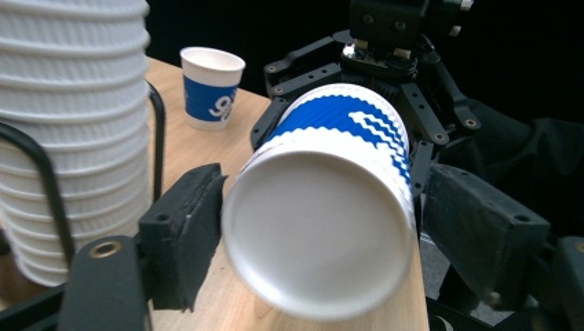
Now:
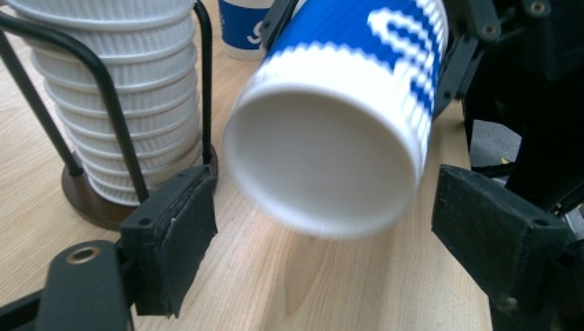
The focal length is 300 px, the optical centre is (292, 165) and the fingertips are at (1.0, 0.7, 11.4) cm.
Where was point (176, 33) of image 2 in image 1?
[128, 123]
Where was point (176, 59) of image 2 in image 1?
[126, 145]
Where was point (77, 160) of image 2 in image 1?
[7, 240]
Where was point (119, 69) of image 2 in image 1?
[63, 157]
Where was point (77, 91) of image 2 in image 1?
[16, 176]
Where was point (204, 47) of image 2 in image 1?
[157, 130]
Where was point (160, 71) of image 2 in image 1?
[107, 156]
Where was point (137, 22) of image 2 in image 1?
[86, 116]
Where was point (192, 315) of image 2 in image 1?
out of view
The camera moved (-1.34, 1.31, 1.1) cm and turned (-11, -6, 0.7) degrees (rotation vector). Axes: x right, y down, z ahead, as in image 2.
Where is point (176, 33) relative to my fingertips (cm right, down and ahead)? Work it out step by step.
Match in image 1: (128, 123)
Lens distortion: small
With the camera's turn undone = (128, 123) rotated by (11, 6, -0.7) degrees = (160, 67)
Parallax in y = 67 − 33 = 34 px
Pixels from centre = 67 − 165 = -98 px
Depth = (focal length × move down − pixels from centre × move ahead) ÷ parallax = (300 × 1.31 − (-98) × 1.1) ÷ 34 = (393 − (-107.8)) ÷ 34 = 500.8 ÷ 34 = 14.7 cm
Right of the camera = (x − centre x) × depth ÷ focal length = (176 − 292) × 14.7 ÷ 300 = -5.7 cm
Down from the camera = (y − centre y) × depth ÷ focal length = (33 − 165) × 14.7 ÷ 300 = -6.5 cm
Offset = (right, down, depth) − fingertips = (-5.7, -6.5, 14.7) − (1.0, 0.7, 11.4) = (-6.7, -7.2, 3.3) cm
Is that point where the fingertips would close? no
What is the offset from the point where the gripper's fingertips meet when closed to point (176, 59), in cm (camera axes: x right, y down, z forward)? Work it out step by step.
Match in image 1: (126, 145)
Lens distortion: small
With the camera's turn undone = (126, 145) rotated by (11, 6, -0.7) degrees = (160, 90)
Parallax in y = 90 − 59 = 31 px
Pixels from centre = 90 − 165 = -75 px
Depth = (focal length × move down − pixels from centre × move ahead) ÷ parallax = (300 × 1.31 − (-75) × 1.1) ÷ 31 = (393 − (-82.5)) ÷ 31 = 475.5 ÷ 31 = 15.3 cm
Right of the camera = (x − centre x) × depth ÷ focal length = (176 − 292) × 15.3 ÷ 300 = -5.9 cm
Down from the camera = (y − centre y) × depth ÷ focal length = (59 − 165) × 15.3 ÷ 300 = -5.4 cm
Offset = (right, down, depth) − fingertips = (-5.9, -5.4, 15.3) − (1.0, 0.7, 11.4) = (-6.9, -6.1, 3.9) cm
Is that point where the fingertips would close? no
